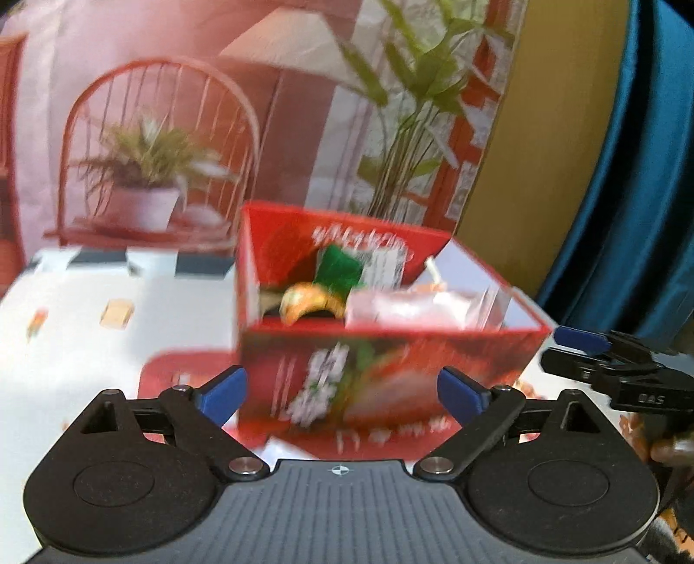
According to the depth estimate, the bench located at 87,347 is 27.1 centimeters from the camera.
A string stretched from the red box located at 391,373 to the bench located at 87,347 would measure 31.7 centimeters.
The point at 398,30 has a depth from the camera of 46.7 centimeters.
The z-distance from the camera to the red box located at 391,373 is 25.0 centimeters.
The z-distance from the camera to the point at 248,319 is 19.9 centimeters.
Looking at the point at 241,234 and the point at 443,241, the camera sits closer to the point at 241,234.
